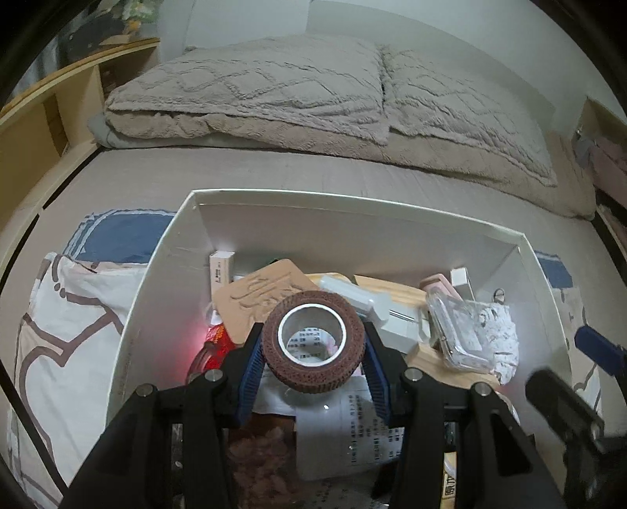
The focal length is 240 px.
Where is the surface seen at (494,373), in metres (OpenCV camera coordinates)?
(0.155, 0.089, 0.145)

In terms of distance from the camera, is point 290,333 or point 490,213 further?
point 490,213

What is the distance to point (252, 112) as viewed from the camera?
0.41 meters

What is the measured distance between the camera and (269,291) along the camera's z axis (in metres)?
0.18

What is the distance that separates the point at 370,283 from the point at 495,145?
1.949 ft

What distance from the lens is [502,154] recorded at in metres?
0.44

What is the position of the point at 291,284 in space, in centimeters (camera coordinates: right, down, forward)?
(-1.5, 1.3, 18.5)

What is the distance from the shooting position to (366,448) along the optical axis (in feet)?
0.34

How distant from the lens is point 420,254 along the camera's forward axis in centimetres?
20.0

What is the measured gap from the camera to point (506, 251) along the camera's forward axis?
0.18 meters

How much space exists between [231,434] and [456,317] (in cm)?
17.6

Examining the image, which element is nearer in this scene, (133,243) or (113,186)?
(133,243)

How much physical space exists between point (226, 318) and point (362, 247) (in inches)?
4.83

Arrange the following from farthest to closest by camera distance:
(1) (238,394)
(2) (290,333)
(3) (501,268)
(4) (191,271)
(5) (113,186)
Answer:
(5) (113,186)
(3) (501,268)
(4) (191,271)
(2) (290,333)
(1) (238,394)

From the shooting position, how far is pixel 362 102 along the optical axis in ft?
1.35

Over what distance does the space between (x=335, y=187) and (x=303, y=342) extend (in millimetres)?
300

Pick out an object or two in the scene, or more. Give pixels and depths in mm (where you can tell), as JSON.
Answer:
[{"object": "clear case", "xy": [459, 333]}, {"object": "brown bandage roll", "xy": [314, 345], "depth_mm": 151}, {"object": "wooden shelf", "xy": [47, 114]}, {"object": "cluttered white box", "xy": [353, 204], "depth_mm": 166}]

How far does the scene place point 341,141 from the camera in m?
0.44
